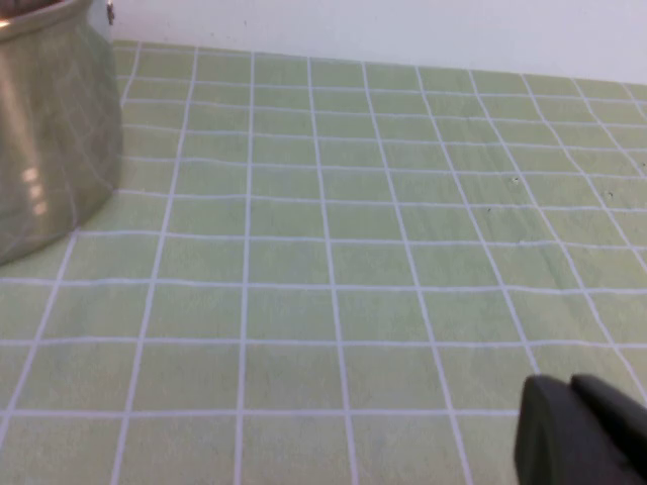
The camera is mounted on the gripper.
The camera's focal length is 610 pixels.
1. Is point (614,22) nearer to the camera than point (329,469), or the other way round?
point (329,469)
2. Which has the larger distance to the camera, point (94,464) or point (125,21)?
point (125,21)
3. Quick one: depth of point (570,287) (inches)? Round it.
15 inches
